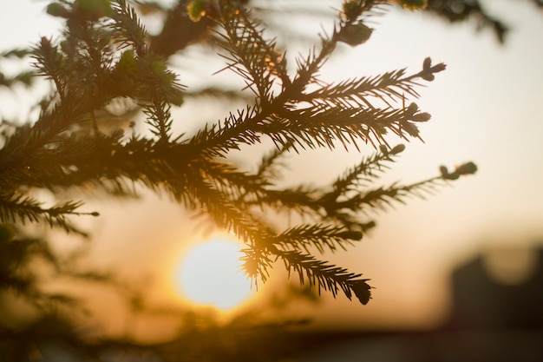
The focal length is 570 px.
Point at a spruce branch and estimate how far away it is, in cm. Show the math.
Pixel: (325, 275)
Opposite edges: (278, 255), (370, 294)
Apparent size = √((370 - 278)² + (294 - 255)²) = 100 px
Physical size ≈ 7.0 cm
Distance = focal length × physical size / apparent size = 570 × 7.0 / 100 = 39.9 cm
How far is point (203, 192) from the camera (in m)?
0.453
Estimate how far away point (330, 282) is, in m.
0.390
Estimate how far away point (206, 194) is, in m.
0.453
